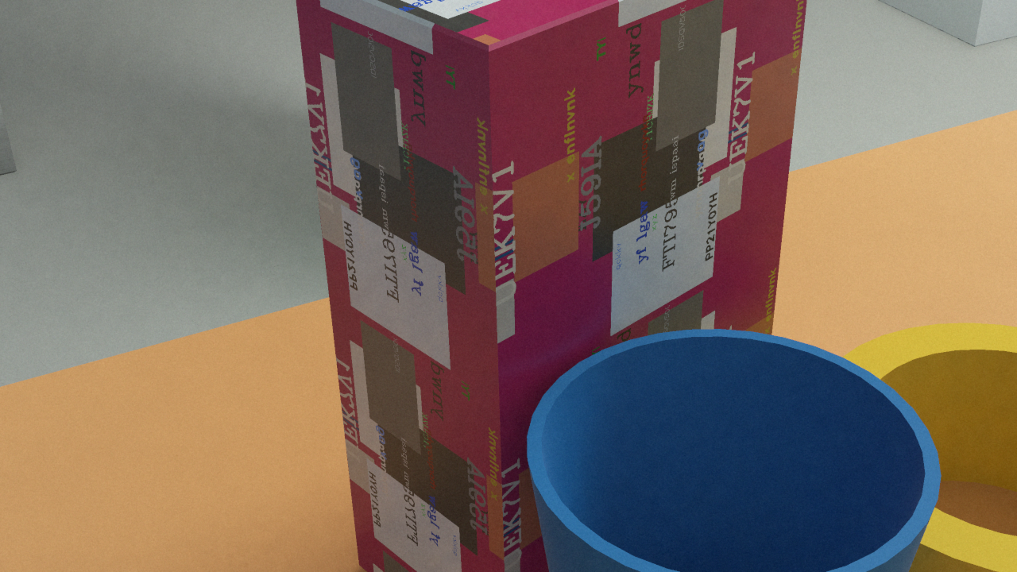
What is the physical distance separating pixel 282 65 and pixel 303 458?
2042 mm

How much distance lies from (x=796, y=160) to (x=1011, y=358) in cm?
170.0

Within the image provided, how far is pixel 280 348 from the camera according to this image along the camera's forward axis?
46.2cm

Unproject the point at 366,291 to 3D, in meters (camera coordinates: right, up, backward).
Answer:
(-0.033, -0.001, -0.308)

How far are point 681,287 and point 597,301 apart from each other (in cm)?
3.1

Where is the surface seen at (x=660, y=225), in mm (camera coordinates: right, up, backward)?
(34, 14, -300)

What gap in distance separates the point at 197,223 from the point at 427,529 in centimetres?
163.7

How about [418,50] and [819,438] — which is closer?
[418,50]

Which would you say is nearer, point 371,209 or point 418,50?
point 418,50

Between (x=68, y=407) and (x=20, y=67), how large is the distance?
213.5cm

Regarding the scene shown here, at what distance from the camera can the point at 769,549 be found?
1.053 ft

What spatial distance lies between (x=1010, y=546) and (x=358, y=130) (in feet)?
0.576

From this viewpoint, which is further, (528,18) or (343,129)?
(343,129)

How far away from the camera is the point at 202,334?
18.51 inches

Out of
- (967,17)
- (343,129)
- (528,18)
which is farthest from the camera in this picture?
(967,17)

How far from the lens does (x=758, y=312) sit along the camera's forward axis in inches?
13.65

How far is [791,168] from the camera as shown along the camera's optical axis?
201.0cm

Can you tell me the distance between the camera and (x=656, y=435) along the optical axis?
0.312 m

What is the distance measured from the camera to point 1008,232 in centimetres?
51.7

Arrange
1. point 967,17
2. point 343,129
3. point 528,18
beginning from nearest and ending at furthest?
1. point 528,18
2. point 343,129
3. point 967,17

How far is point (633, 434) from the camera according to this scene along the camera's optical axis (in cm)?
30.9

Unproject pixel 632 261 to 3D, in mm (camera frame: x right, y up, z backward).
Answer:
(28, 5, -298)

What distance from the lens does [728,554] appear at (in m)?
0.327
